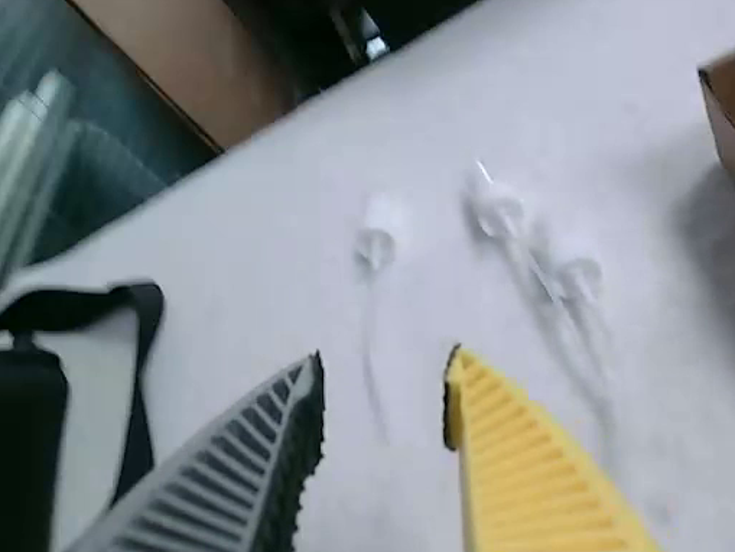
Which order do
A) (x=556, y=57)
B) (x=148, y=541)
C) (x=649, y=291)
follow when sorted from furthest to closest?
(x=556, y=57) > (x=649, y=291) > (x=148, y=541)

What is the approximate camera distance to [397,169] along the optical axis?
0.401m

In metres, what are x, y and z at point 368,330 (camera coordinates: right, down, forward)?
(0.001, 0.028, 0.340)

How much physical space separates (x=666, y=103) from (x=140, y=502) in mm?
331

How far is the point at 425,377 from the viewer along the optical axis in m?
0.309

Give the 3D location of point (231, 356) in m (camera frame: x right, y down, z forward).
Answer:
(-0.077, 0.045, 0.372)

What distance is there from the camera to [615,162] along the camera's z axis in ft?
1.089

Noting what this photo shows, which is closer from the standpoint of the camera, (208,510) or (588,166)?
(208,510)

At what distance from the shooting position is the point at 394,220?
14.82 inches

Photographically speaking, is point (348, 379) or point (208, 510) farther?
point (348, 379)

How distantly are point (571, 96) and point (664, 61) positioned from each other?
0.164 ft

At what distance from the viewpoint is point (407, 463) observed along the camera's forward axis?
11.33 inches

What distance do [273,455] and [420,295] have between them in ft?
0.778

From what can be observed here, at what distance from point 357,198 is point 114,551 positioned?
0.330m

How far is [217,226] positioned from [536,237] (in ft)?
0.730

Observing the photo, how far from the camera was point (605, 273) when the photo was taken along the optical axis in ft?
0.980

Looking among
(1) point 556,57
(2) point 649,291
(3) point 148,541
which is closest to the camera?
(3) point 148,541

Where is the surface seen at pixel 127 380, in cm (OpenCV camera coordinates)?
(-14.7, 6.4, 40.1)

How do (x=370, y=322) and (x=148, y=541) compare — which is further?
(x=370, y=322)

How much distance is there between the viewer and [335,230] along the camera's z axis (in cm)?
39.4

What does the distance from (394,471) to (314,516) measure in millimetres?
42

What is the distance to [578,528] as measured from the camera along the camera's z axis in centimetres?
8.9

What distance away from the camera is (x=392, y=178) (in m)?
0.399
